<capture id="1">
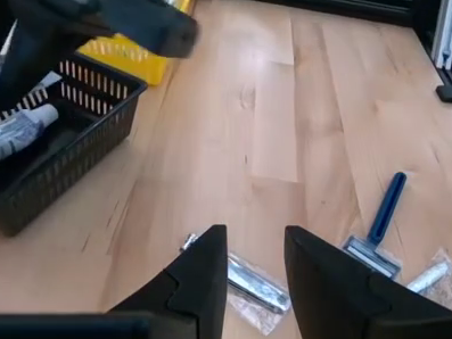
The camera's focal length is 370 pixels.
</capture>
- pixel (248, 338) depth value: 222 mm
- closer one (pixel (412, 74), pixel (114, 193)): Pixel (114, 193)
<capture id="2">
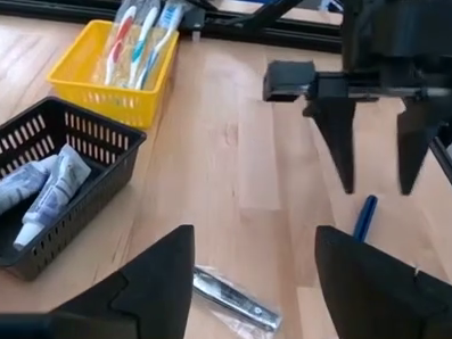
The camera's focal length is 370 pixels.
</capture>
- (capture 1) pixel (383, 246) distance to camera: 283 mm
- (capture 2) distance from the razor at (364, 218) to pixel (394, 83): 134 mm
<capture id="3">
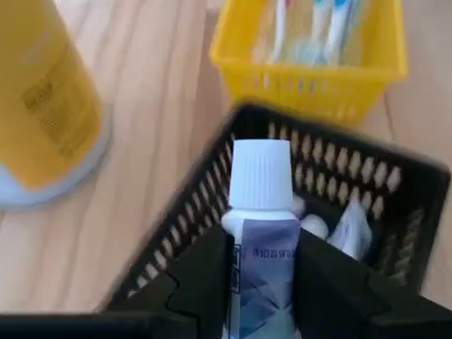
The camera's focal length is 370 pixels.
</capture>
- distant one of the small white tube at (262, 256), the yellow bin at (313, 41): The yellow bin
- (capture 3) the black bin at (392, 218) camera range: 193 mm
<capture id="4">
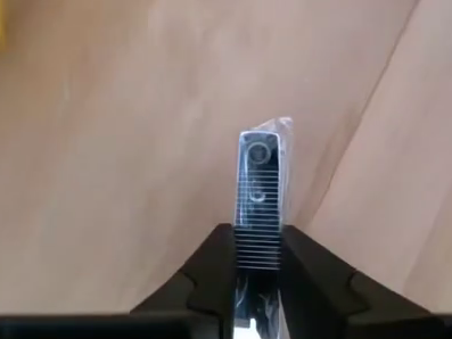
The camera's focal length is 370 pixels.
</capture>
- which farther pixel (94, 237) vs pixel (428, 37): Pixel (428, 37)
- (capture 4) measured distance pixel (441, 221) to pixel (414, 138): 35 mm
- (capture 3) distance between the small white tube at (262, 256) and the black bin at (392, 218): 132 mm
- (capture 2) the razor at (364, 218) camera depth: 346 mm
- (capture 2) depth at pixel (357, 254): 83 mm
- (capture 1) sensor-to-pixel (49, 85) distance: 321 mm
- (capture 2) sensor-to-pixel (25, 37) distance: 538 mm
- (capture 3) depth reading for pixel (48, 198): 234 mm
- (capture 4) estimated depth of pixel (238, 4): 140 mm
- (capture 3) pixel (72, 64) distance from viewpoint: 215 mm
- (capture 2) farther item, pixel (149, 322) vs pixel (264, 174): Pixel (264, 174)
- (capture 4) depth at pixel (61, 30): 131 mm
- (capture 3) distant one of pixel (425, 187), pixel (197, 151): Pixel (197, 151)
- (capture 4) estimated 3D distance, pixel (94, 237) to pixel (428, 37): 151 mm
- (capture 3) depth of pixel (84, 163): 241 mm
